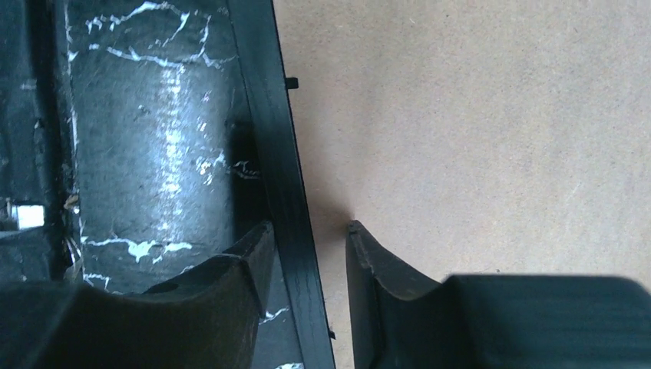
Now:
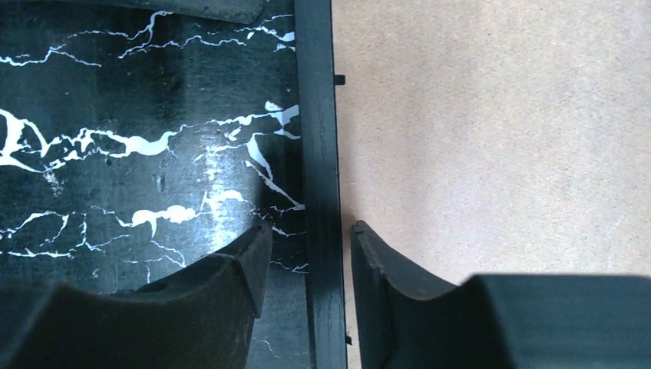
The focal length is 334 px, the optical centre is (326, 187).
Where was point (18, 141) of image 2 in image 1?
out of view
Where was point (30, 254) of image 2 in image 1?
[134, 56]
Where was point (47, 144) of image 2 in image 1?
out of view
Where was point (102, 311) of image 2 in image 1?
on the gripper
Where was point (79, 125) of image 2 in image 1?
out of view
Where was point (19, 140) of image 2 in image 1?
out of view
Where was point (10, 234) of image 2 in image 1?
[113, 25]
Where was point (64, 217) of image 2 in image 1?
[184, 15]
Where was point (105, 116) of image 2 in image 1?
out of view
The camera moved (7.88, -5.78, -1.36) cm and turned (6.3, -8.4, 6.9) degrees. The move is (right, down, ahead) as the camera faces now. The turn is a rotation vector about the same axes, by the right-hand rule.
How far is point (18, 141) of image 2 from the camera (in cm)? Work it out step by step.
In image 1: out of view, so can't triangulate
Depth by eye ≈ 14.4 cm
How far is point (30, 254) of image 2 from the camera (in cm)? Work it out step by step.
In image 1: (134, 56)
Lens distortion: small
Corrected for the turn = (134, 56) rotated by (-6.3, 8.4, -6.9) degrees = (189, 123)
Disparity in x = 189 - 30 = 159 px
Pixels from centre = 189 - 326 = -137 px
Depth = (focal length × move right - pixels from centre × move ahead) / disparity = (334 × 7.88 - (-137) × (-1.36)) / 159 = (2631.92 - 186.32) / 159 = 2445.6 / 159 = 15.4 cm
